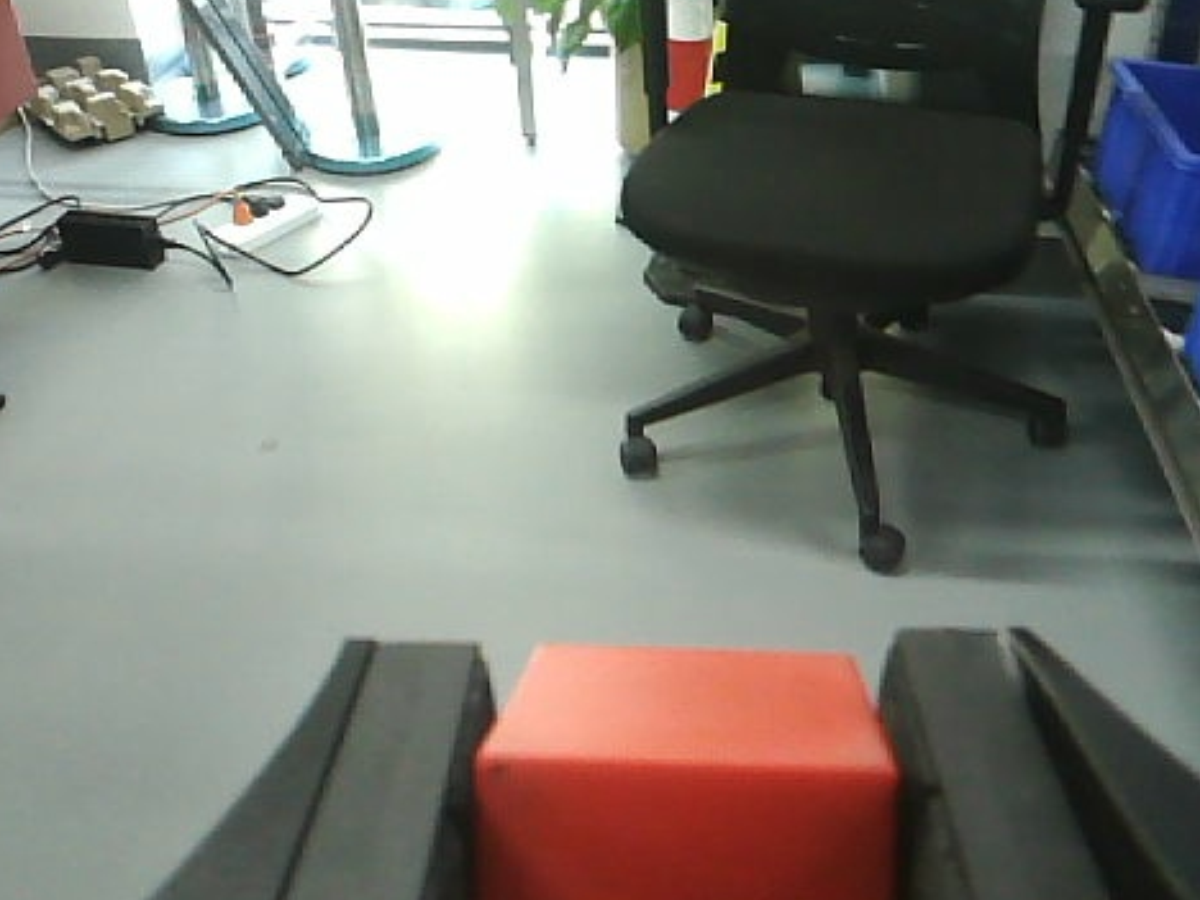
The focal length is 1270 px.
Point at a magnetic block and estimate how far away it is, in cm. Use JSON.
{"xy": [688, 842], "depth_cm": 9.3}
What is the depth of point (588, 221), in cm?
248.9
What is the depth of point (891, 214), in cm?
146.3
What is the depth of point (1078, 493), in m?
1.734
